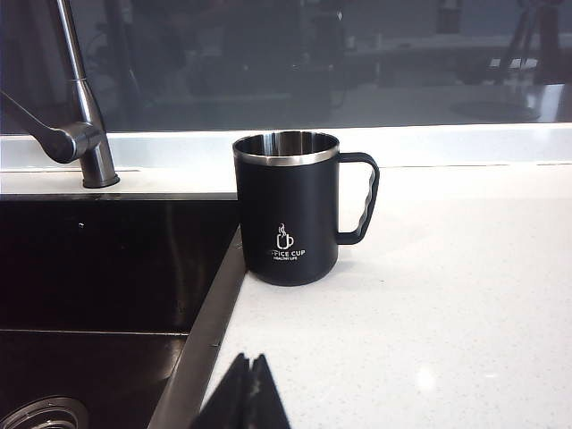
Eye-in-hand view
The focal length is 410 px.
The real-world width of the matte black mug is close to 11.1 cm.
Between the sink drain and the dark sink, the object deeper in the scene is the dark sink.
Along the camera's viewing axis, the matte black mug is 29.8 cm out.
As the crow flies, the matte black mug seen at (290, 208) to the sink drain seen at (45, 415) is 40.0 cm.
